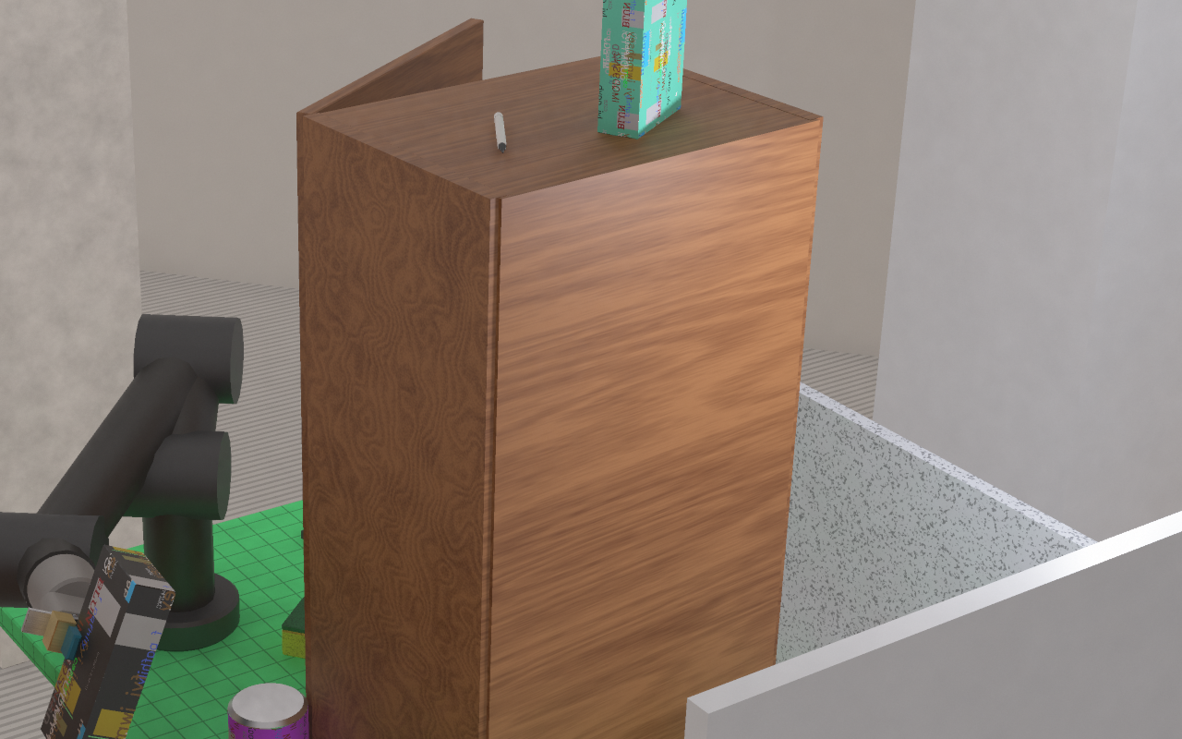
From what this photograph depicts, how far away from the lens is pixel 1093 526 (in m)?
2.861

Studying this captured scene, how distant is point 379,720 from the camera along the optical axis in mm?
1918

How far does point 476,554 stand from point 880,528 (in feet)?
2.327

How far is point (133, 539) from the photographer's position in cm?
391.3

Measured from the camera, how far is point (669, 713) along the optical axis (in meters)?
1.959

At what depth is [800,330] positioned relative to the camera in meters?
1.898

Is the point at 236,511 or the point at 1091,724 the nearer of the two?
the point at 1091,724

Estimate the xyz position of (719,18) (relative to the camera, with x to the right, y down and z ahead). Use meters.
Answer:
(0.301, -0.822, 5.033)

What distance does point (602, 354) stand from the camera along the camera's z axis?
173.8 centimetres

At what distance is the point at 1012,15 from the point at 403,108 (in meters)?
1.146

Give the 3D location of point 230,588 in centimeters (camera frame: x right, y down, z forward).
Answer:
(-39.1, 23.8, 233.0)

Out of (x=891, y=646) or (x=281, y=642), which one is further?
(x=281, y=642)

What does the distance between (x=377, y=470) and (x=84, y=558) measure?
1.331ft

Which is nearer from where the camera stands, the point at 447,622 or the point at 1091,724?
the point at 1091,724

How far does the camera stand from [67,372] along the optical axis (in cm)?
370.9

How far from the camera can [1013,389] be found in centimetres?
283.2

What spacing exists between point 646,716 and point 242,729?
37.2cm
